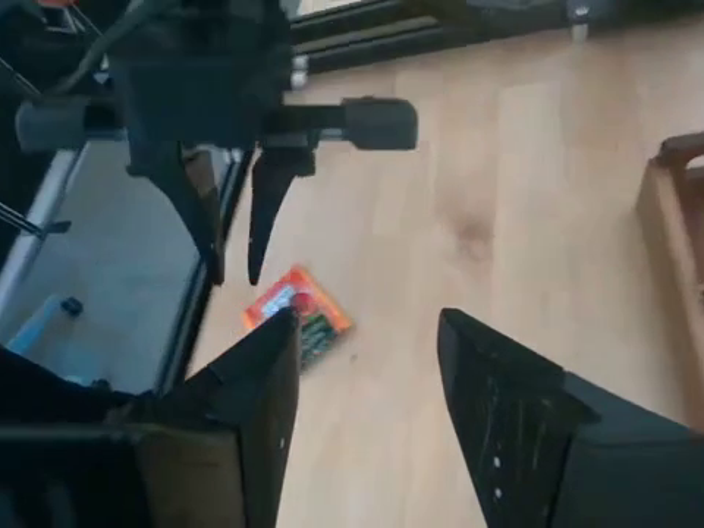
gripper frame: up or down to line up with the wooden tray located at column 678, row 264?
down
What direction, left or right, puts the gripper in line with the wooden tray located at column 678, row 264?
right
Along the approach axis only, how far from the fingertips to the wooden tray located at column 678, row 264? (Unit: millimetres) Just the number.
132
